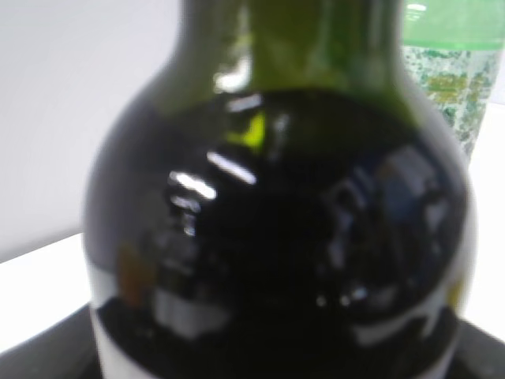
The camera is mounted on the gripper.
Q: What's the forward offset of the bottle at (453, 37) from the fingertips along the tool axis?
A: 6 centimetres
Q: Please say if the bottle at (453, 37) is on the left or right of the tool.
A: right
